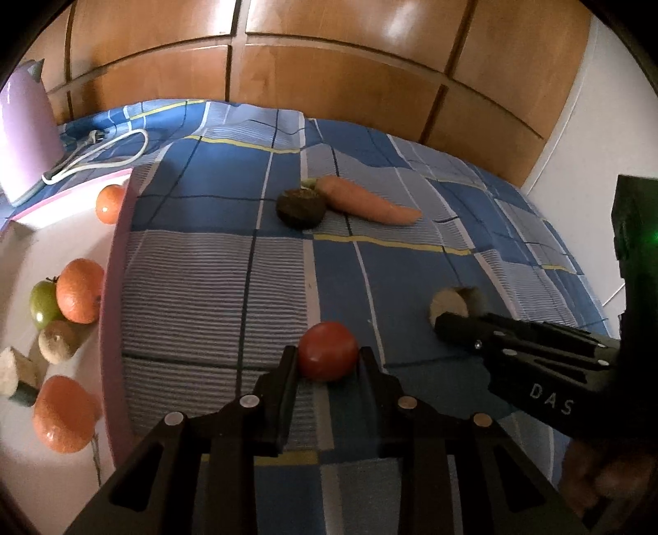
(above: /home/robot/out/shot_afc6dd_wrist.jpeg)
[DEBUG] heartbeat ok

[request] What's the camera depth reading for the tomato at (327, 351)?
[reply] About 4.3 inches from the camera.
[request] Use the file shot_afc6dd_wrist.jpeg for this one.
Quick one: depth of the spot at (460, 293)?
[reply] Close to 5.8 inches.
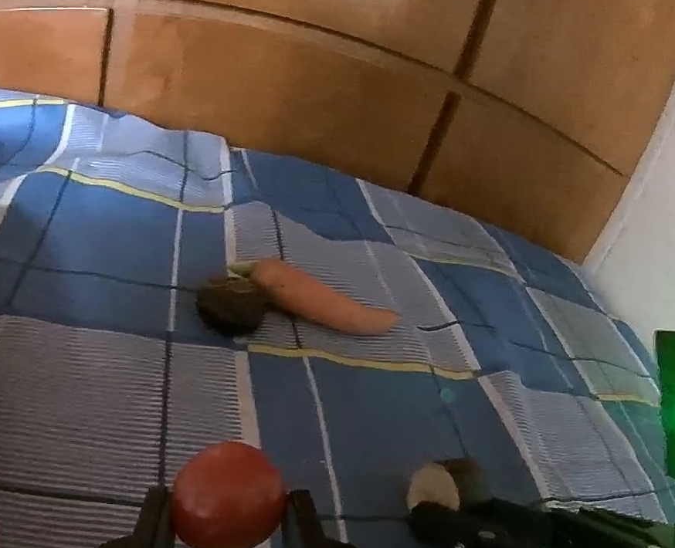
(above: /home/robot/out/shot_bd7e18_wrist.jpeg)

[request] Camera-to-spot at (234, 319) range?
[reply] The spot at (234, 319) sits about 10.2 inches away.
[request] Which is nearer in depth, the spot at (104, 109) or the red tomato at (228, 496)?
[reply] The nearer one is the red tomato at (228, 496).
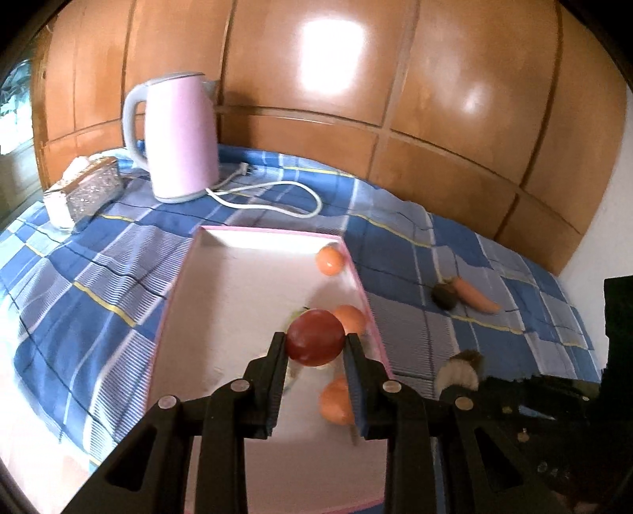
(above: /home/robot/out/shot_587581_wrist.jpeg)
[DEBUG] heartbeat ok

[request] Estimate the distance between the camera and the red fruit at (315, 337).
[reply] Around 4.3 inches.
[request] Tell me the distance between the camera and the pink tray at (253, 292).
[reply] It's about 10.0 inches away.
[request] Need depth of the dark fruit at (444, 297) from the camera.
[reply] That's 11.5 inches.
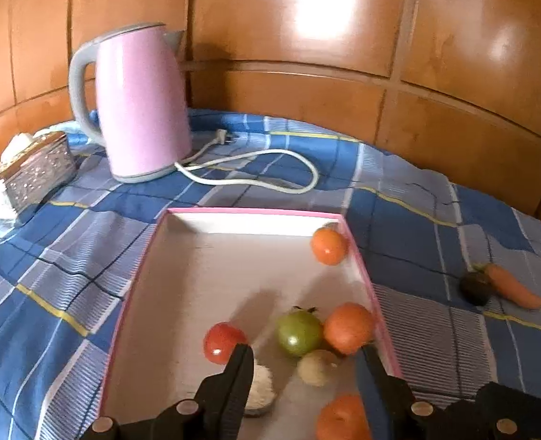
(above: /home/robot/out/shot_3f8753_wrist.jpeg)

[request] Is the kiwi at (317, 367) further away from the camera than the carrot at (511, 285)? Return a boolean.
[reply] False
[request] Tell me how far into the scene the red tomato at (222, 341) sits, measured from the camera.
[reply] Depth: 7.0 inches.
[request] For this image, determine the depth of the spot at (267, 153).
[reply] The depth is 19.8 inches.
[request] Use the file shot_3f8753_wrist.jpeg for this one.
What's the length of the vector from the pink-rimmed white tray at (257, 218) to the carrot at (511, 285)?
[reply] 11.7 inches
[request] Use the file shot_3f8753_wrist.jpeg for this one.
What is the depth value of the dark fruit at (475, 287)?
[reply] Approximately 9.6 inches.
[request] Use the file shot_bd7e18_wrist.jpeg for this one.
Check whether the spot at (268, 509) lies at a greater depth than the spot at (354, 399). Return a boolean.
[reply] False
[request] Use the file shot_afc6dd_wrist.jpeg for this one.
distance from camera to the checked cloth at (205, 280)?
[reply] It's about 5.8 inches away.
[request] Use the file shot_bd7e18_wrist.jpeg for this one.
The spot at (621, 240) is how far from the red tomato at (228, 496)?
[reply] Somewhere around 32.2 inches.
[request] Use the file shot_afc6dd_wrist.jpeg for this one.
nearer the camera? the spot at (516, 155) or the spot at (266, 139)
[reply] That's the spot at (266, 139).
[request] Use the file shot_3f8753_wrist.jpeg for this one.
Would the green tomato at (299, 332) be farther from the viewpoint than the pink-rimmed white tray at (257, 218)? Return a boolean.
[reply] False
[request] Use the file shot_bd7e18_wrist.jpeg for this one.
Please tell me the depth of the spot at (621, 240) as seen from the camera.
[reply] Roughly 28.2 inches from the viewpoint.
